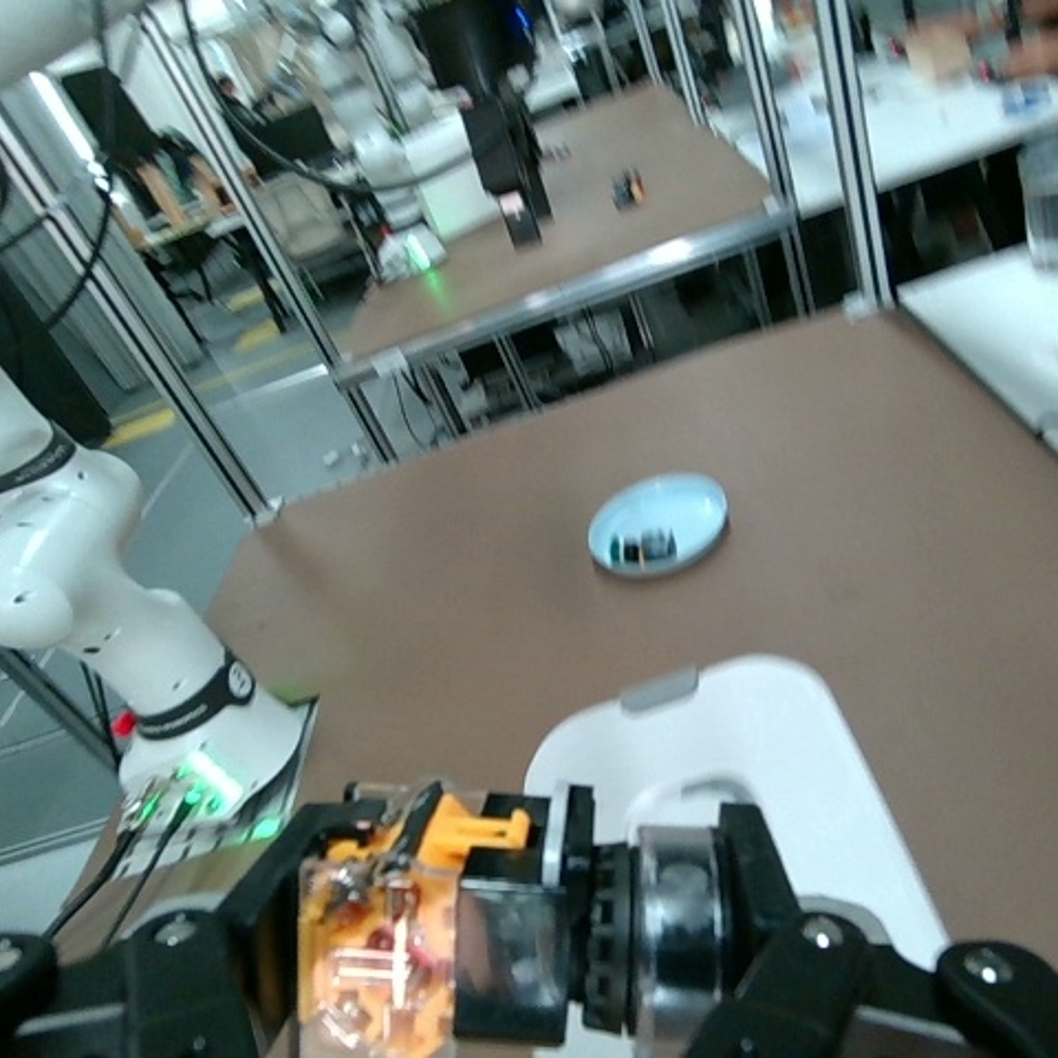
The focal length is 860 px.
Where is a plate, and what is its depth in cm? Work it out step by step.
Position in the image: (682, 508)
Edges: (592, 548), (725, 503)
Span in pixels = √((725 − 592)² + (548 − 503)²) = 140 px
Actual span ≈ 17.8 cm
Depth = focal length × actual span / span in pixels = 860 × 17.8 / 140 = 109.3 cm
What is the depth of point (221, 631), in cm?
127.5
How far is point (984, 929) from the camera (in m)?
0.599
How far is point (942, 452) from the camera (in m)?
1.045
